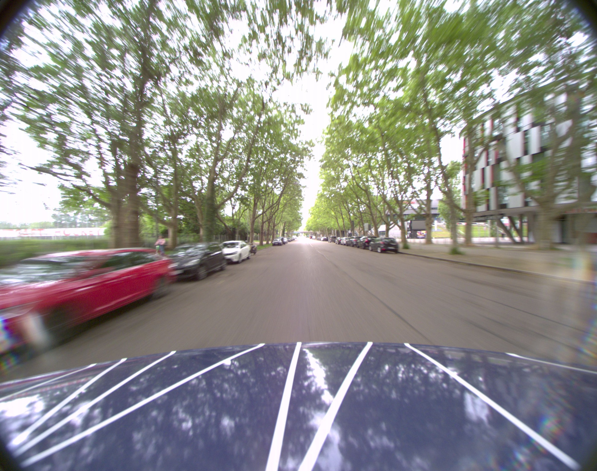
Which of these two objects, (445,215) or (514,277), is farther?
(445,215)

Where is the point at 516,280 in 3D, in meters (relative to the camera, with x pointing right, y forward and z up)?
(8.88, 8.57, -1.74)

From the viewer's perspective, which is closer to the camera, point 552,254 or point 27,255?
point 27,255

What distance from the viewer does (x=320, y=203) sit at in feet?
184

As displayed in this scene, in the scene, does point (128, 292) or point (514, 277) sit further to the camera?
point (514, 277)

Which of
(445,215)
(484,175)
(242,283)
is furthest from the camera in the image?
(445,215)

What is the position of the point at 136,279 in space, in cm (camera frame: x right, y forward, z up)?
(-386, 497, -98)

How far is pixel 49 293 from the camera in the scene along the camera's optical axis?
335 cm

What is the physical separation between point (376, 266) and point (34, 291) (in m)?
12.5

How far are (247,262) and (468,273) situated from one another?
1276 centimetres

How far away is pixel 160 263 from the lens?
20.3 ft

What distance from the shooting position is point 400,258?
54.1ft

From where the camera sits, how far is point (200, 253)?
34.8ft

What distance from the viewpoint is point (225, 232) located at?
171 ft

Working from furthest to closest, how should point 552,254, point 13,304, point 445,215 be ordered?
point 445,215, point 552,254, point 13,304

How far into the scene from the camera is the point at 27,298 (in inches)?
126

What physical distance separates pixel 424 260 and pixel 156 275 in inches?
644

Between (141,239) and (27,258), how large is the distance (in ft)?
28.0

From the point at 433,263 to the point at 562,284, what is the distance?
20.9 feet

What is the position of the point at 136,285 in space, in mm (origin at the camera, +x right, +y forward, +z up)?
(-3810, 4890, -1113)

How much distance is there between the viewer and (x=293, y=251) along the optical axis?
2362 cm

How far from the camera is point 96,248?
17.4 meters

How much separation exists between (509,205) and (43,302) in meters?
38.1
